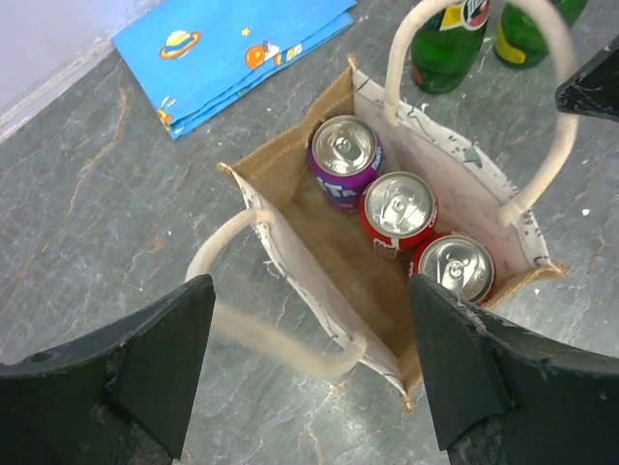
<question>I need to line up with the red Coca-Cola can at [398, 207]. How far sideways, in cm? Say it as you would aloud.</question>
<answer>Right by seven centimetres.</answer>
<question>I need to line up with the yellow label at [510, 53]. How far sideways, in cm? Say it as you would aloud.</question>
<answer>Right by twenty-two centimetres.</answer>
<question>Can you confirm the jaws are lined up with the purple can at [346, 155] to within 4 centimetres? Return a boolean.</question>
<answer>False</answer>
<question>Robot, how far are your fingertips from the bag at [355, 291], in cm? Say it as you would aloud.</question>
<answer>Twenty-six centimetres.</answer>
